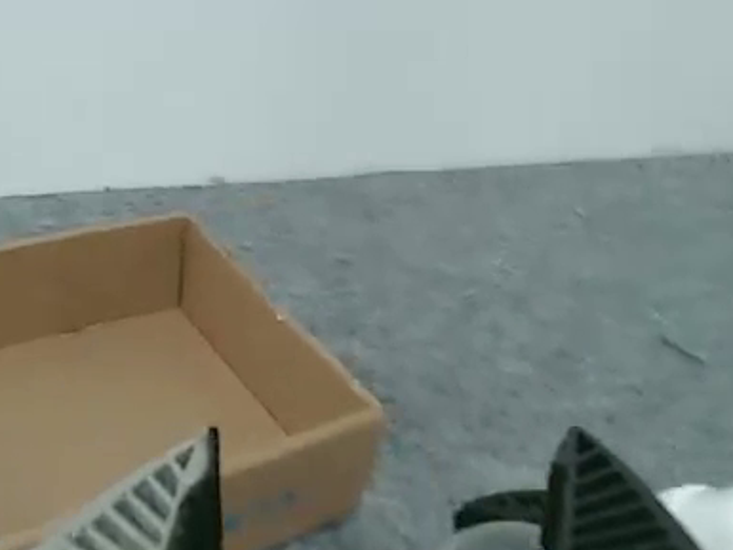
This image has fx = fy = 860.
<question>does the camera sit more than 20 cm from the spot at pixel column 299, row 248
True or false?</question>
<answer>True</answer>
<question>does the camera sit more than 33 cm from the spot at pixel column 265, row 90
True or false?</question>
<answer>True</answer>
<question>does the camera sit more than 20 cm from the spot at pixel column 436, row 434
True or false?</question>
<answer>True</answer>
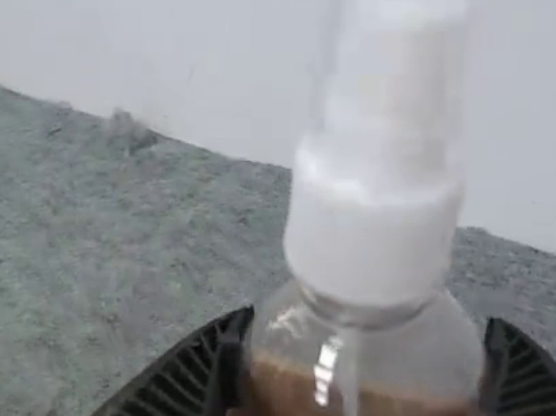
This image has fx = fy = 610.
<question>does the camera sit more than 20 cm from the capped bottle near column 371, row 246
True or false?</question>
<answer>False</answer>
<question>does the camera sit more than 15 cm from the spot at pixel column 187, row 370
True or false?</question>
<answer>False</answer>
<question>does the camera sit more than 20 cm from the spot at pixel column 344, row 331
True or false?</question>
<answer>False</answer>
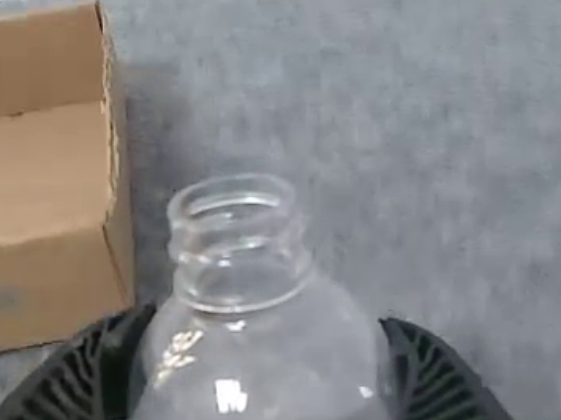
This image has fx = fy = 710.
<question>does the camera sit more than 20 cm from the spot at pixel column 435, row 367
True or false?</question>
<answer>False</answer>
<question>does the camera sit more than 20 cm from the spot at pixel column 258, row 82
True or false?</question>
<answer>True</answer>
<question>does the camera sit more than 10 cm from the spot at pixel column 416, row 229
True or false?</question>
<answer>True</answer>
